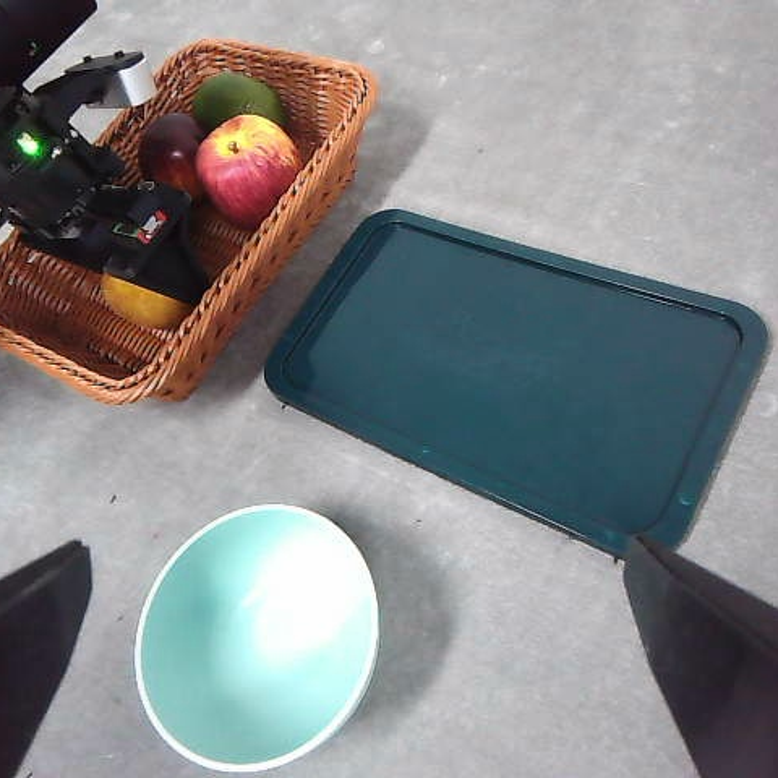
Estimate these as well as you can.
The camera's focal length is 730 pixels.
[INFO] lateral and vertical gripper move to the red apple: 3 in to the left, then 1 in up
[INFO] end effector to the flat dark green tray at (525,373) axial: 12 in
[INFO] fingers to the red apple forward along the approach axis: 16 in
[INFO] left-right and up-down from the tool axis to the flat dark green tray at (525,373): 4 in to the right, then 3 in down
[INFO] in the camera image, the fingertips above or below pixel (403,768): above
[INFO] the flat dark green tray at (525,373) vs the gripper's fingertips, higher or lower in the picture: higher
